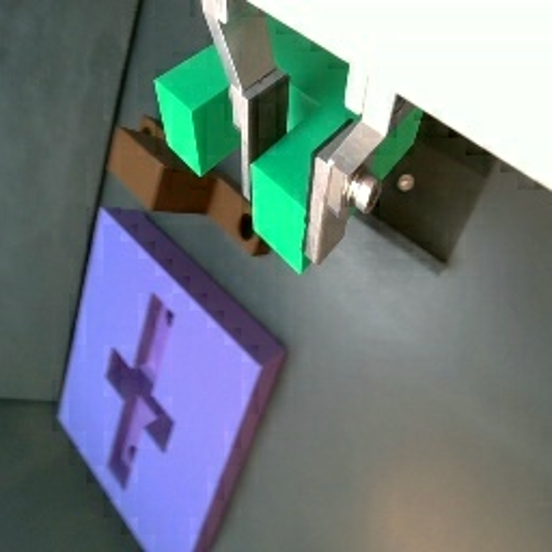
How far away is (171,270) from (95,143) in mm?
195

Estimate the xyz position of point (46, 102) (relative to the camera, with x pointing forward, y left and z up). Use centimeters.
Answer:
(39.4, 26.3, 15.6)

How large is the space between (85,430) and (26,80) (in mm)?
315

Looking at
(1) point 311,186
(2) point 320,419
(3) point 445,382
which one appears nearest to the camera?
(1) point 311,186

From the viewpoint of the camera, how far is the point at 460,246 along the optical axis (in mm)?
257

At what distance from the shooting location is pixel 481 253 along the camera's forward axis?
0.820 ft

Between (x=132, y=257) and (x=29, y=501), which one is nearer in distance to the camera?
(x=132, y=257)

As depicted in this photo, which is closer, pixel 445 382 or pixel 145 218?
pixel 445 382

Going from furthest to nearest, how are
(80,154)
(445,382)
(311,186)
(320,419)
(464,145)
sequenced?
(80,154), (320,419), (445,382), (464,145), (311,186)

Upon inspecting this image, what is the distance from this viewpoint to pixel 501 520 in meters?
0.26

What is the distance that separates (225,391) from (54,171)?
314 millimetres

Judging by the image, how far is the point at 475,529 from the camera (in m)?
0.26

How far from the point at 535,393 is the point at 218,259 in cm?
28.7

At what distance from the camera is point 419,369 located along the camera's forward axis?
27.6 cm

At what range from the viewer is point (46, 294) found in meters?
0.47

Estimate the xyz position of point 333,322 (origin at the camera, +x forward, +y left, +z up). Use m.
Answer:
(0.309, -0.058, -0.030)

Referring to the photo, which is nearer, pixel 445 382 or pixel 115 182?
pixel 445 382

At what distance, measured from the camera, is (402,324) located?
0.28 metres

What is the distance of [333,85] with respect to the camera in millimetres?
178

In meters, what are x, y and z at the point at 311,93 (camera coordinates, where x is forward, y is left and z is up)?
(0.175, -0.022, 0.072)

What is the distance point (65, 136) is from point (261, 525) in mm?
414

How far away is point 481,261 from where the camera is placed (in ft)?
0.82
